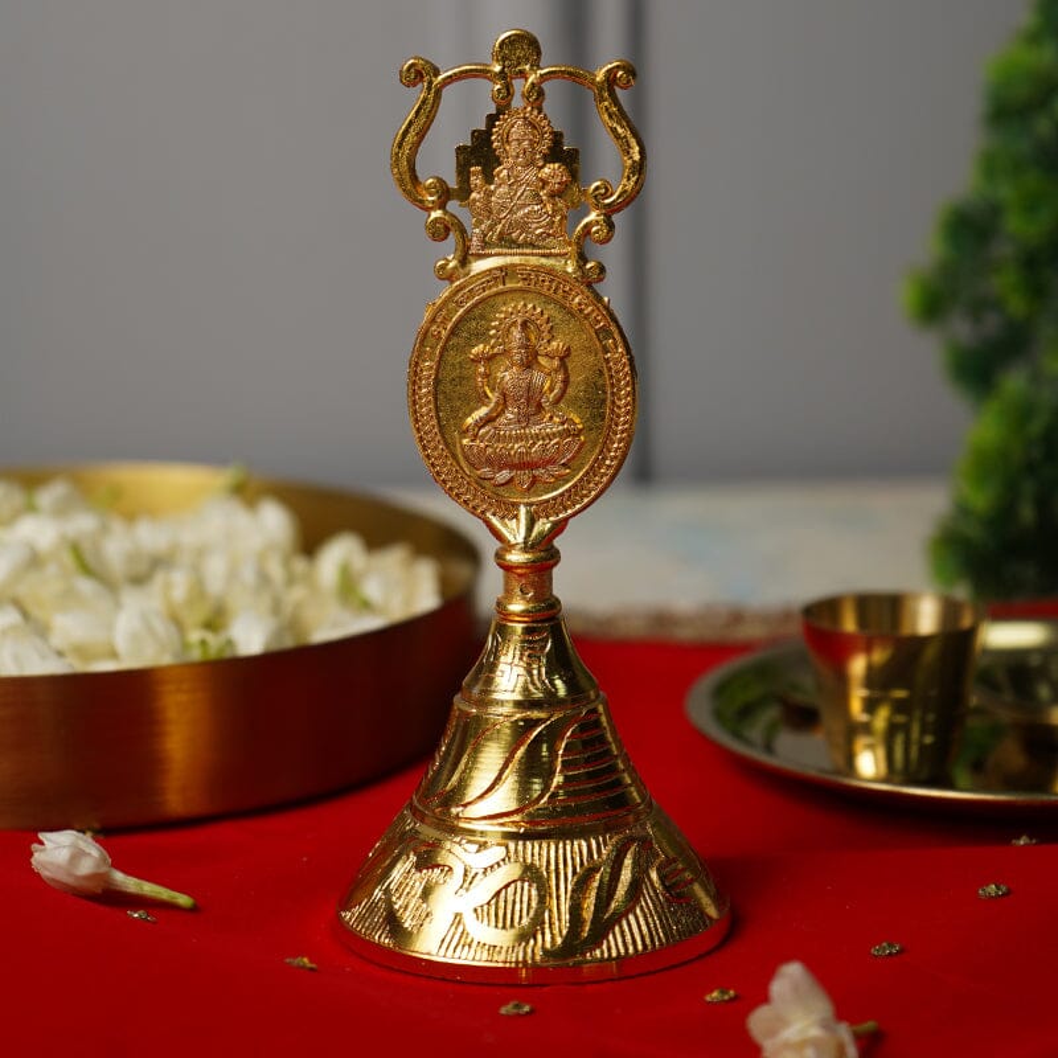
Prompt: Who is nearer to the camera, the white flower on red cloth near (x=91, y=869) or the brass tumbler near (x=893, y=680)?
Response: the white flower on red cloth

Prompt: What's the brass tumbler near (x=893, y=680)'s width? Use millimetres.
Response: about 37mm

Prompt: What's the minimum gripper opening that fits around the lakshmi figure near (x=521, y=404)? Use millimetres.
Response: about 16mm

